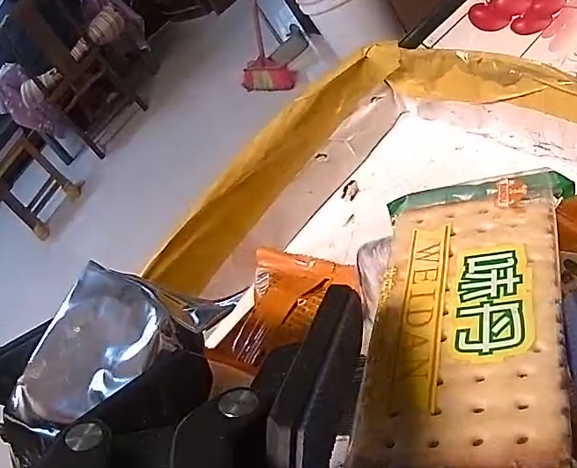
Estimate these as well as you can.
Relative to the camera, the point at (301, 118) sits at a depth of 0.24 m.
The Euclidean distance from the point at (465, 464) to the point at (162, 79) measures 3.36 m.
Along the camera's viewing axis, the point at (210, 43) is 3.10 m out.
For the point at (162, 79) versus the point at (465, 464), the deeper object is the point at (162, 79).
With the point at (163, 453) set to zero depth, the point at (334, 9) sits at 1.60 m.
The point at (11, 240) sits 3.21 m from the camera.
A string stretched from the point at (163, 453) to the point at (334, 9) would measure 1.78 m.
As the crow flies, the point at (301, 118) to the point at (210, 43) is 3.09 m.
